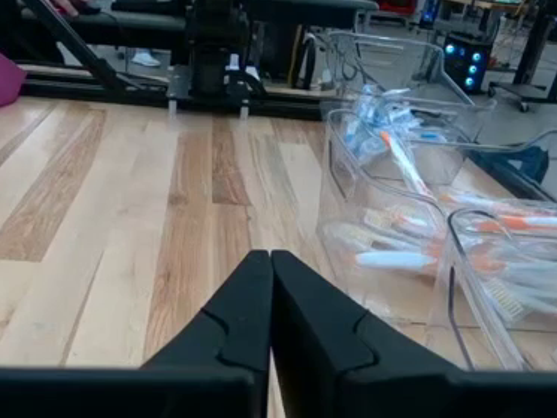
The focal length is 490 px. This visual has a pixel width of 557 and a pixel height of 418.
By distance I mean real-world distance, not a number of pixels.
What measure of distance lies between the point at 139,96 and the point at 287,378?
2.225 ft

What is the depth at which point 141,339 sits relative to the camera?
30.2 centimetres

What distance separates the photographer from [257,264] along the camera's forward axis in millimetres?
96

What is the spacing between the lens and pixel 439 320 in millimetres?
372

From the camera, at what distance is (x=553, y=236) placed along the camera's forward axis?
381 millimetres

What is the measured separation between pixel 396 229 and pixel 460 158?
0.710ft

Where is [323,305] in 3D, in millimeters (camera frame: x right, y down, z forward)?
(7, 15, 79)

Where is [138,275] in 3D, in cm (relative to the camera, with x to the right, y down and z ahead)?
(-10.6, 5.0, 35.7)

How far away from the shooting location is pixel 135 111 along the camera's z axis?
2.245ft

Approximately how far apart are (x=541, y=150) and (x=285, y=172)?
1.178 ft

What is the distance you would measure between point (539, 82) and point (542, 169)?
512.6 cm

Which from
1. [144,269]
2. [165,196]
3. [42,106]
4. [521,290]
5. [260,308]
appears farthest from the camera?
[42,106]

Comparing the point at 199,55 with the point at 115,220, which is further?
the point at 199,55

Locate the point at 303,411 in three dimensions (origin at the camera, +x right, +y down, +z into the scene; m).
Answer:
(0.004, 0.032, 0.079)

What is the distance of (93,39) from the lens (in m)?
1.003

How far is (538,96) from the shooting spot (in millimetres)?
4966

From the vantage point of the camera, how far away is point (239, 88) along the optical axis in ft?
2.398

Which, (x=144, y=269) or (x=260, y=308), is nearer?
(x=260, y=308)

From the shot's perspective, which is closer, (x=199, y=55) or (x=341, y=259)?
(x=341, y=259)

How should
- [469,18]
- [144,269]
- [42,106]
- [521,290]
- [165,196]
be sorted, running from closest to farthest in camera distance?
[144,269] < [521,290] < [165,196] < [42,106] < [469,18]

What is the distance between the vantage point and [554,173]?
65.6 cm

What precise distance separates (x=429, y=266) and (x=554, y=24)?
5.315 metres

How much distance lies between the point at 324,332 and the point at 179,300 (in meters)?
0.287
